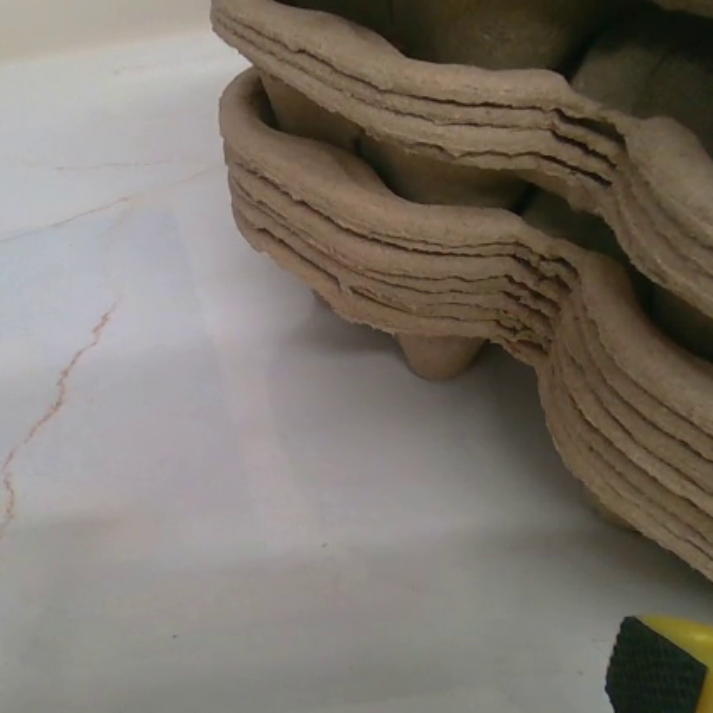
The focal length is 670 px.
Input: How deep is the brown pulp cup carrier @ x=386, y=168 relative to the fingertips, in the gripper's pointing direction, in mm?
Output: 75 mm ahead.
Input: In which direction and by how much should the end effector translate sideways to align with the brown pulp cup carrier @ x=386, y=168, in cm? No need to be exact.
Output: About 2 cm right.
